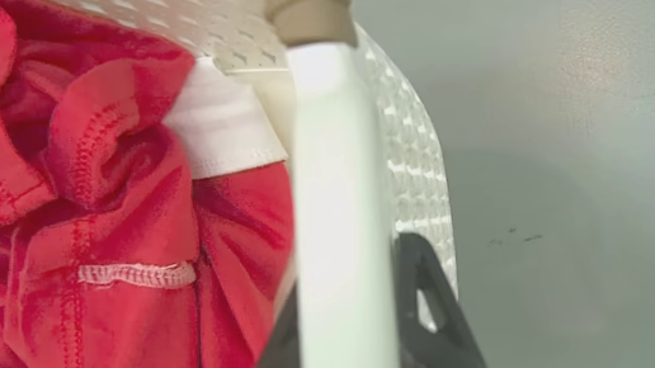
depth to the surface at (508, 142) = 40.9 cm
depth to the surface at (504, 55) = 41.0 cm
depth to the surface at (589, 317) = 38.1 cm
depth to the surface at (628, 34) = 37.8 cm
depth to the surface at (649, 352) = 36.2 cm
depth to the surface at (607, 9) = 38.4 cm
